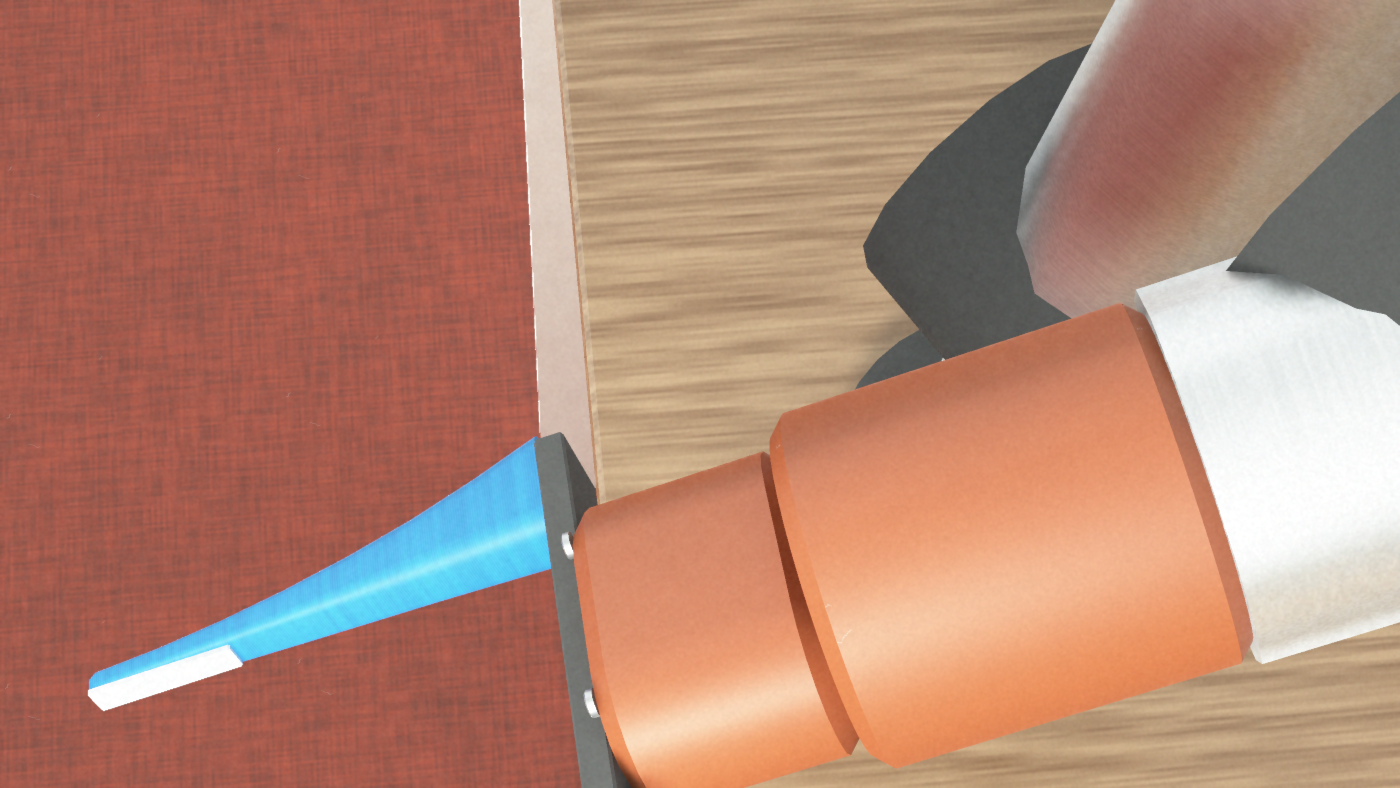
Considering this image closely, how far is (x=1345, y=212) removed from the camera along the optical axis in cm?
37.2

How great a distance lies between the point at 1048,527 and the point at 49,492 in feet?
4.146

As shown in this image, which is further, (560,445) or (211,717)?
(211,717)

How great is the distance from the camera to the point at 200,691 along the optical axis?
150.0cm

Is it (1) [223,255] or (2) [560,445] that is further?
(1) [223,255]

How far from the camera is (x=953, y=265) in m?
0.599

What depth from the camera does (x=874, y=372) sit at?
0.767 m

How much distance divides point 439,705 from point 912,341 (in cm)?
79.9

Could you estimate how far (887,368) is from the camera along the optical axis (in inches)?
30.17

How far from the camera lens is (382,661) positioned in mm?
1513

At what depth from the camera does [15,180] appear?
1.625 m

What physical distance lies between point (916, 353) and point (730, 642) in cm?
38.7

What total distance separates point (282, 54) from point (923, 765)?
1050 millimetres

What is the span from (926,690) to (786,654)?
2.4 centimetres

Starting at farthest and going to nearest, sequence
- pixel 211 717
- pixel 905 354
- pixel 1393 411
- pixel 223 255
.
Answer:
pixel 223 255 → pixel 211 717 → pixel 905 354 → pixel 1393 411

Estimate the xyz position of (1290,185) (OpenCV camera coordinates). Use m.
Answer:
(0.129, -0.045, 0.515)

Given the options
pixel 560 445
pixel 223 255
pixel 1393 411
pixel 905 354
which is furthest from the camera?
pixel 223 255

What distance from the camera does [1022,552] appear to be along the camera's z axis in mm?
377

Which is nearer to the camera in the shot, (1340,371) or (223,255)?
(1340,371)

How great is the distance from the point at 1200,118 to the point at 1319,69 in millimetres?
33

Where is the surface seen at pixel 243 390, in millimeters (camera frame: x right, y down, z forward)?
(-305, -2, 1576)

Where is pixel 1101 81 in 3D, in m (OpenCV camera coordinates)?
(0.090, -0.070, 0.529)

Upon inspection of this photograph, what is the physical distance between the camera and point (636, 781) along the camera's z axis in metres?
0.398
